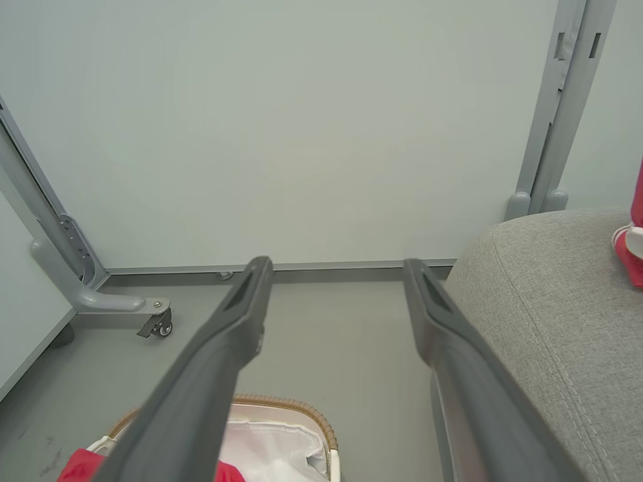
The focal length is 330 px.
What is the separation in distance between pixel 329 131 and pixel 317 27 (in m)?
0.163

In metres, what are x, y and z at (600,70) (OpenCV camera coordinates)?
(0.441, -0.271, 0.496)

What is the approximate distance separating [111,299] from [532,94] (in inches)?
35.46

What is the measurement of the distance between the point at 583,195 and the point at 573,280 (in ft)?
1.500

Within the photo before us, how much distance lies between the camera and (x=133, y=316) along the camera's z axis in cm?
76.8

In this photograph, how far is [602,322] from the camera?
23.8 centimetres

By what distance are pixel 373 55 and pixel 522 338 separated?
460mm

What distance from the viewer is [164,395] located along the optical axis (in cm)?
6.4

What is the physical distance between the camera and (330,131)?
593 mm

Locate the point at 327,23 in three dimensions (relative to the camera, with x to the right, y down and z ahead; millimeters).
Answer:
(10, -334, 498)

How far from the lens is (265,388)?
0.604 m

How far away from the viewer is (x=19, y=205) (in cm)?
60.0

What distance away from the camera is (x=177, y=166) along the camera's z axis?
0.656 metres

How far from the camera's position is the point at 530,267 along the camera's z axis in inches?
12.21

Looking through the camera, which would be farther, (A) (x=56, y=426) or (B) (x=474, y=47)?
(A) (x=56, y=426)

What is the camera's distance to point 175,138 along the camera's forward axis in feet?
2.040

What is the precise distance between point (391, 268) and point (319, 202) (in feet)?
0.933

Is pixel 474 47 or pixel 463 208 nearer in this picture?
pixel 474 47

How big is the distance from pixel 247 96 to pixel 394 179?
0.306m

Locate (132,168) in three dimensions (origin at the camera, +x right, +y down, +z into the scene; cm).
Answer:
(-38.2, -14.8, 66.4)

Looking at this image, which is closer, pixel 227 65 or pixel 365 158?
pixel 227 65
